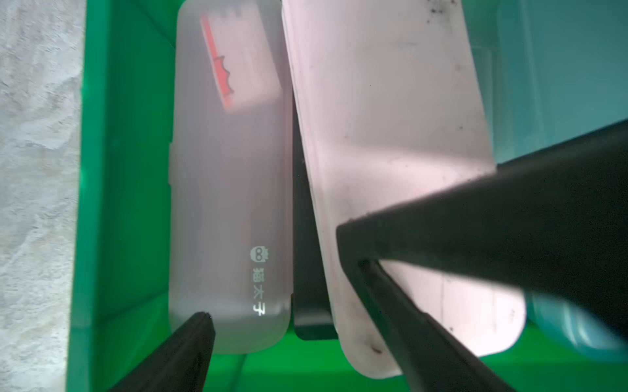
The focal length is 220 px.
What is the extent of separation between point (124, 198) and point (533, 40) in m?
0.24

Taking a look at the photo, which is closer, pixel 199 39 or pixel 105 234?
pixel 105 234

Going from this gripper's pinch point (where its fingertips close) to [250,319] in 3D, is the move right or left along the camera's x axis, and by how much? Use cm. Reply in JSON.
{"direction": "left", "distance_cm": 3.6}

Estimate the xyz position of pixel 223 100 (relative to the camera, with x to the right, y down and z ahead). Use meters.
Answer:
(-0.055, -0.057, 0.139)

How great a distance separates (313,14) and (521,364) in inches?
8.20

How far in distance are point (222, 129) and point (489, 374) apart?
0.16 m

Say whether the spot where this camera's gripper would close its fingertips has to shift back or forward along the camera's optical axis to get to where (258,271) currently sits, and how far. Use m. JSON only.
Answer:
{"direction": "forward", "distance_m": 0.036}

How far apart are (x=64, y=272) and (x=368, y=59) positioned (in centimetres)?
23.2

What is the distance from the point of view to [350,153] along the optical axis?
0.10m

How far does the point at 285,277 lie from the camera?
0.430ft

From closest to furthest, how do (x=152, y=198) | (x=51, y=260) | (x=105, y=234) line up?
(x=105, y=234)
(x=152, y=198)
(x=51, y=260)

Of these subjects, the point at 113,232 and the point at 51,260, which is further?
the point at 51,260

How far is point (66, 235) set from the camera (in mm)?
152

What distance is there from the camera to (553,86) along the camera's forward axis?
5.02 inches

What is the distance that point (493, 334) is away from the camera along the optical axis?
0.335 feet

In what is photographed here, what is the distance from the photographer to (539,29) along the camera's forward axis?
133 mm

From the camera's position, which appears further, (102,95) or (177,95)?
(177,95)

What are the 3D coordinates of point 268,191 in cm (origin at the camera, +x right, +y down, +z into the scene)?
(-2.6, -0.3, 13.5)

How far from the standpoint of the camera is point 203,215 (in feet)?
0.44

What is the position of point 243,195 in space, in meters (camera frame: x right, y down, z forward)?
(-0.041, -0.001, 0.135)

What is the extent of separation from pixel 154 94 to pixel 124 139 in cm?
3.6

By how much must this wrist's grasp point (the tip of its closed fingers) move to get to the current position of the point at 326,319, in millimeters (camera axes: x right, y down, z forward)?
(9, 16, 32)

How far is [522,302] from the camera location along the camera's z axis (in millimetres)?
106

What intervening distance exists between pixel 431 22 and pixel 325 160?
0.09 meters

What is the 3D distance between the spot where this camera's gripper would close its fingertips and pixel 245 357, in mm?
59

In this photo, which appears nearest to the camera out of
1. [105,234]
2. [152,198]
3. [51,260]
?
[105,234]

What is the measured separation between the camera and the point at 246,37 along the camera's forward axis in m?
0.14
